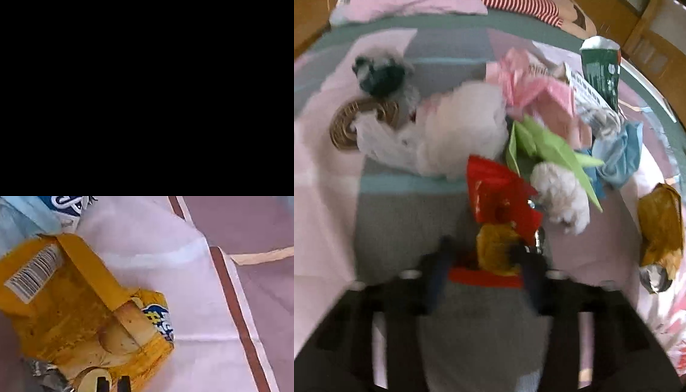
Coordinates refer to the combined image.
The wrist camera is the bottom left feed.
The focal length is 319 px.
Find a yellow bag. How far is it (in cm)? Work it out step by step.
Location: (87, 307)
Edges: (0, 259), (156, 369)
Size in pixels = √((156 - 0)² + (369 - 259)²) = 191 px
True size ≈ 10.8 cm
Distance = focal length · true size / size in pixels = 319 · 10.8 / 191 = 18.0 cm
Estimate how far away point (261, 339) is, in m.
0.23
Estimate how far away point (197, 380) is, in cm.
20.7
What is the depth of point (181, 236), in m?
0.29
